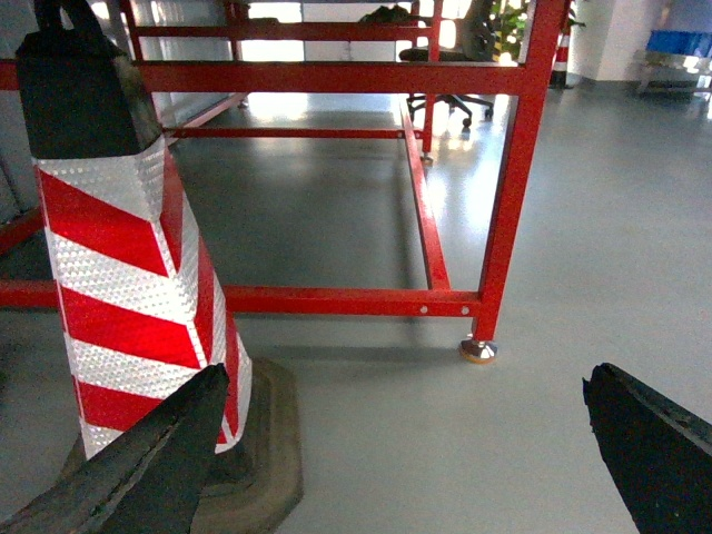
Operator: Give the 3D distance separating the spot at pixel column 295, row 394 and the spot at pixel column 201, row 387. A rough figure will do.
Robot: 75 centimeters
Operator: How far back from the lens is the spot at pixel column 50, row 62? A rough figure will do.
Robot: 41 centimeters
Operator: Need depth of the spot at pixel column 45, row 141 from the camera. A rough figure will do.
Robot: 43 centimeters
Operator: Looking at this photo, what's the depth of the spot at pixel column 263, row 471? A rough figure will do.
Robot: 67 centimeters
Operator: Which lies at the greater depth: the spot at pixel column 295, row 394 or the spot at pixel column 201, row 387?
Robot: The spot at pixel column 295, row 394
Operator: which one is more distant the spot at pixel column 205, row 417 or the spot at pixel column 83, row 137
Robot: The spot at pixel column 83, row 137
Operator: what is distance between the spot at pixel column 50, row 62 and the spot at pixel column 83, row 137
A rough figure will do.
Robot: 7 centimeters
